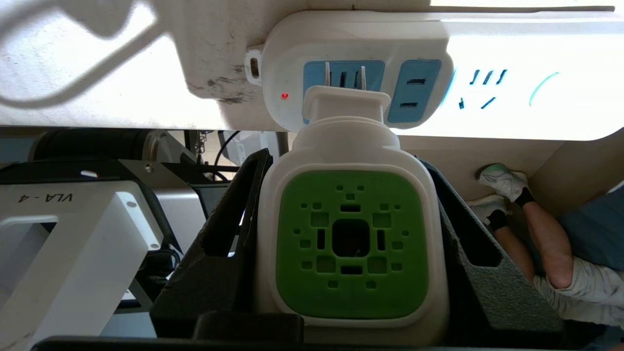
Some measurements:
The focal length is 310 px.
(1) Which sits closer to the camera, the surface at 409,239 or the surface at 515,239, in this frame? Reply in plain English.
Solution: The surface at 409,239, I think.
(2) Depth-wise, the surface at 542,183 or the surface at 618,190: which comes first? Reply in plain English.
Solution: The surface at 618,190, by the look of it.
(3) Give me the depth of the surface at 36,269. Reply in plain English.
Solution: Maybe 31.2 centimeters.
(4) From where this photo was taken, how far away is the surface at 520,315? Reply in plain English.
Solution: Depth: 6.5 centimeters.
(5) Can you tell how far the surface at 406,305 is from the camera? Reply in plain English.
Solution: Around 7.2 centimeters.
